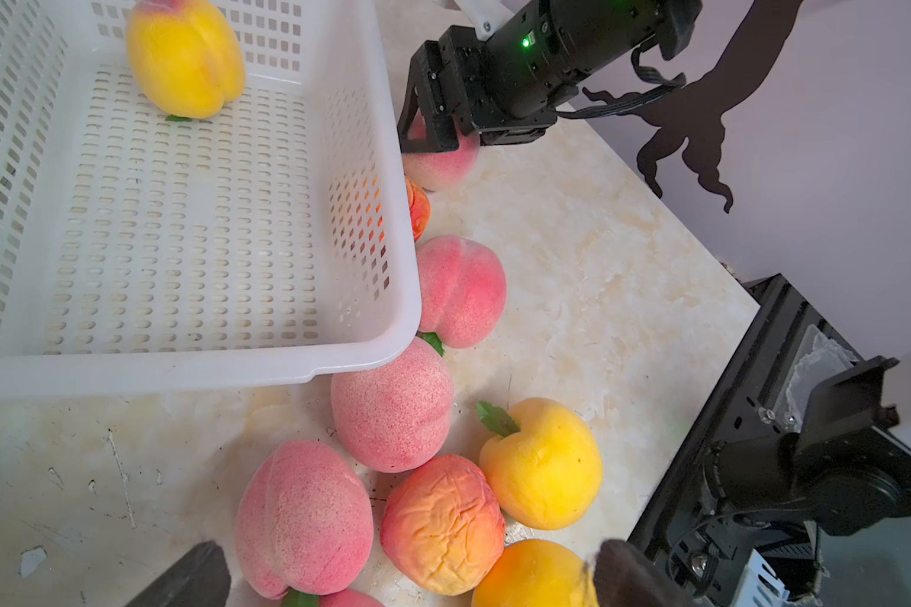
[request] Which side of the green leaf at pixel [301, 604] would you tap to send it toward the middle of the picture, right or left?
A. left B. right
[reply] A
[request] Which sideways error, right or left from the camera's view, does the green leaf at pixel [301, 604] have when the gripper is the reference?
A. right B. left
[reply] B
